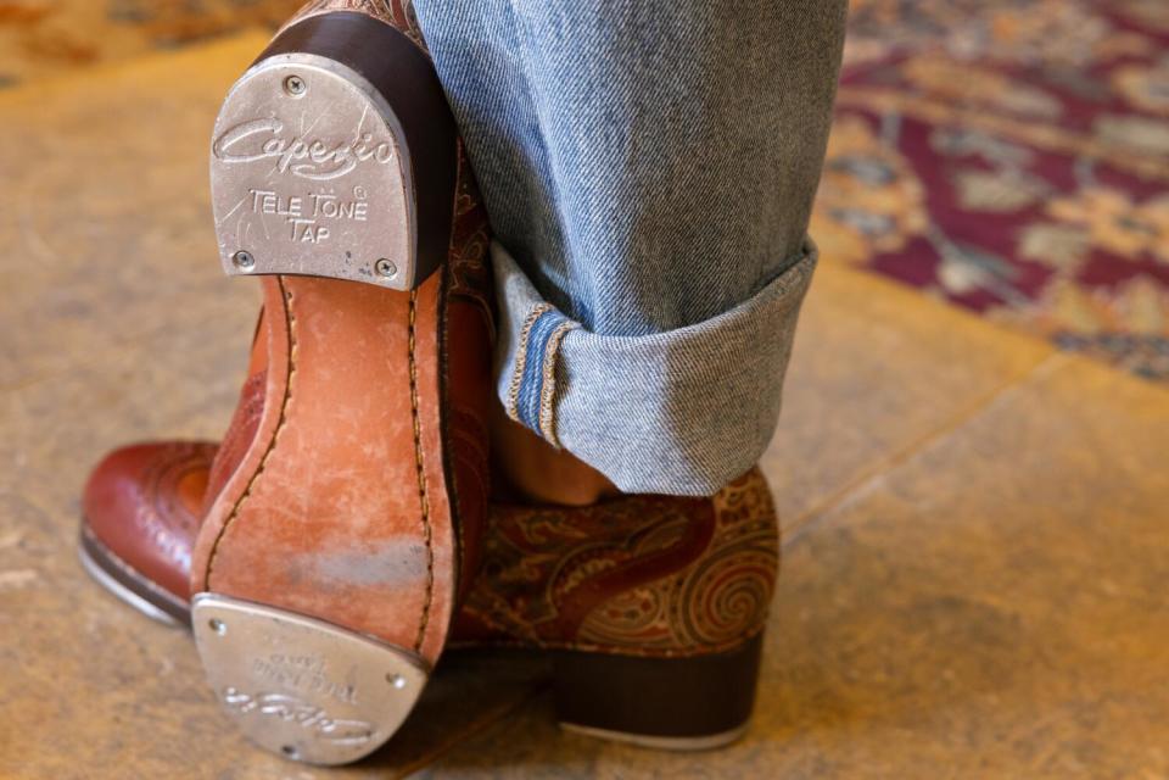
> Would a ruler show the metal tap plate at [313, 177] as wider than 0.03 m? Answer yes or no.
yes
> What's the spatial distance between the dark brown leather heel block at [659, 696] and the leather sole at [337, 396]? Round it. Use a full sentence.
The distance of the dark brown leather heel block at [659, 696] from the leather sole at [337, 396] is about 0.16 m.
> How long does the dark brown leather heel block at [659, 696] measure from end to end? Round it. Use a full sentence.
The longest side of the dark brown leather heel block at [659, 696] is approximately 0.07 m.
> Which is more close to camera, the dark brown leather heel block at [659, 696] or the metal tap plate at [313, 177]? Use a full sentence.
Between the metal tap plate at [313, 177] and the dark brown leather heel block at [659, 696], the nearer to the camera turns out to be the metal tap plate.
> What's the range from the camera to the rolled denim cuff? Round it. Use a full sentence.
In this image, the depth of the rolled denim cuff is roughly 0.56 m.
